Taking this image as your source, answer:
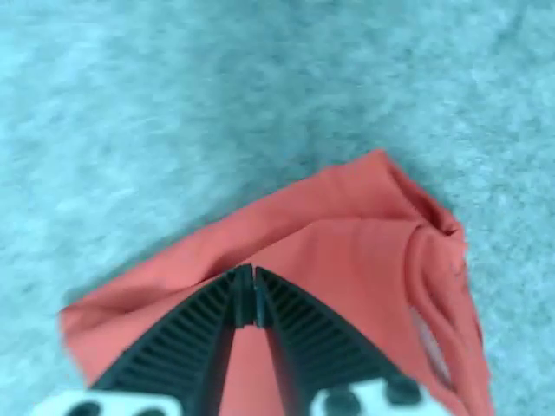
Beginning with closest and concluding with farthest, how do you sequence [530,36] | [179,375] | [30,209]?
[179,375], [530,36], [30,209]

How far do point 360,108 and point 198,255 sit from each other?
0.295 feet

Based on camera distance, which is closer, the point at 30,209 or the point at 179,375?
the point at 179,375

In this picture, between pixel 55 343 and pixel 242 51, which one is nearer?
pixel 242 51

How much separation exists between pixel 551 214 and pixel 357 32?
4.49 inches

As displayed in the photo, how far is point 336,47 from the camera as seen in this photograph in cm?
15.6

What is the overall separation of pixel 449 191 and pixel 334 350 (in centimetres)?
10.6

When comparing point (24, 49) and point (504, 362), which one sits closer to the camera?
point (24, 49)

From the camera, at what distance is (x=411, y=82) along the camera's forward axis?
0.159m

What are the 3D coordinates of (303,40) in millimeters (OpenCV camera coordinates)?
(11, -67, 156)

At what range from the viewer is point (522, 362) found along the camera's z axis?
186 mm

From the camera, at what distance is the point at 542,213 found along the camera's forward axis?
170 millimetres

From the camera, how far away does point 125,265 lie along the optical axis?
180 millimetres

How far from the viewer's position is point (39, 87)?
163 mm

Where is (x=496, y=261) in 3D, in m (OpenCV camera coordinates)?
(0.098, 0.023, 0.175)

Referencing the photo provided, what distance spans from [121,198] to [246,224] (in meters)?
0.059

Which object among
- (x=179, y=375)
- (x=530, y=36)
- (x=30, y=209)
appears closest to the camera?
(x=179, y=375)

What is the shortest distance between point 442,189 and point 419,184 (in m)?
0.010

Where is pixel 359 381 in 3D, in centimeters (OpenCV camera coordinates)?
(1.7, 3.6, 8.1)

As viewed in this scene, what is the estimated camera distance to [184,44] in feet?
0.518

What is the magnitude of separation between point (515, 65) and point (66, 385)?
0.250 meters

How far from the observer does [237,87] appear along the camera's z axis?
0.528 ft

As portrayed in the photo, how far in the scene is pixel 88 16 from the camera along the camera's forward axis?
15.6 cm
